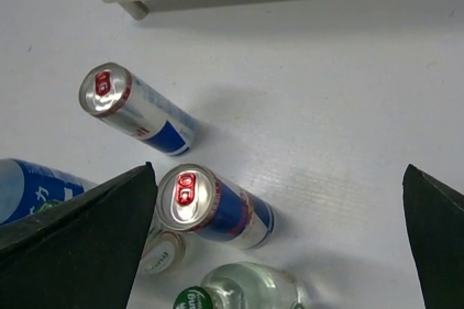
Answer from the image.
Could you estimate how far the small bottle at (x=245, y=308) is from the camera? 28.0 centimetres.
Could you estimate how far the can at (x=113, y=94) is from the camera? 38.2 centimetres.
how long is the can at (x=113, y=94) 13.0 centimetres.
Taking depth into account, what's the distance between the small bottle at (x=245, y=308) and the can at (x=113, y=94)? 22.0 centimetres.
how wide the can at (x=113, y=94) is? 4.9 centimetres.
